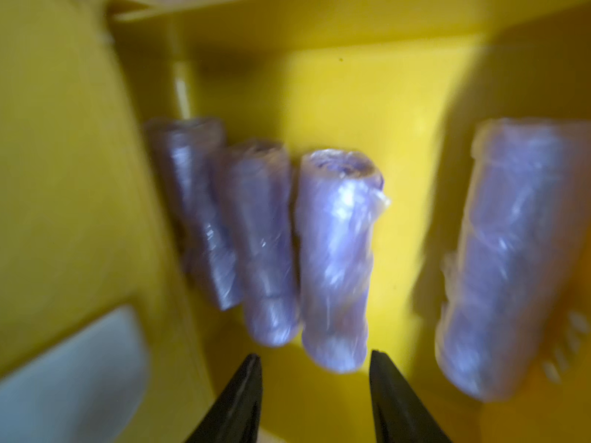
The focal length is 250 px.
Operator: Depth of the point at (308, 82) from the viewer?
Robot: about 120 mm
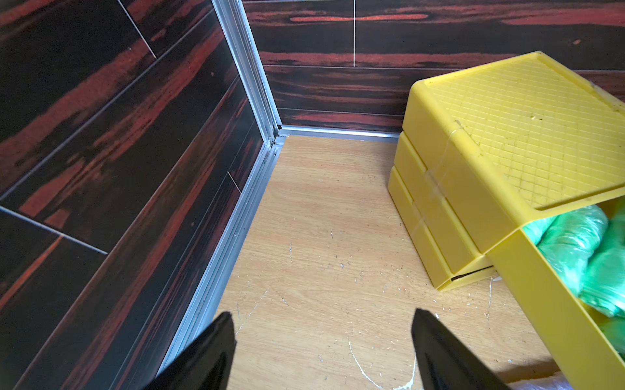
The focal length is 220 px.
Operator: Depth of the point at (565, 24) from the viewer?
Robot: about 321 mm
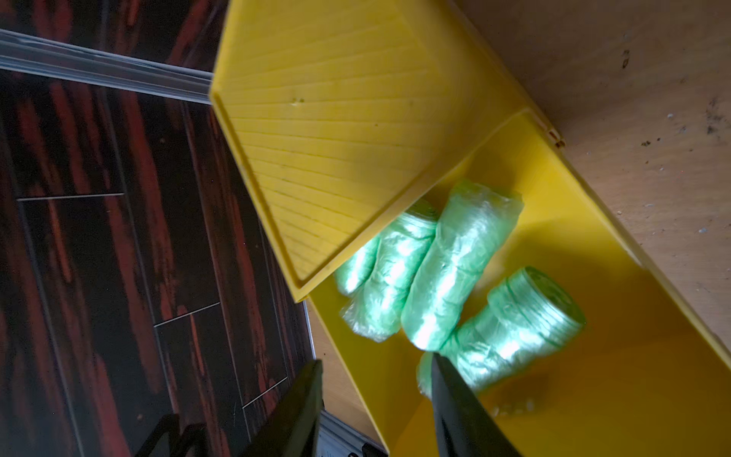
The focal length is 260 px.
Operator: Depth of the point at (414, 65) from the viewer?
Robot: about 109 mm
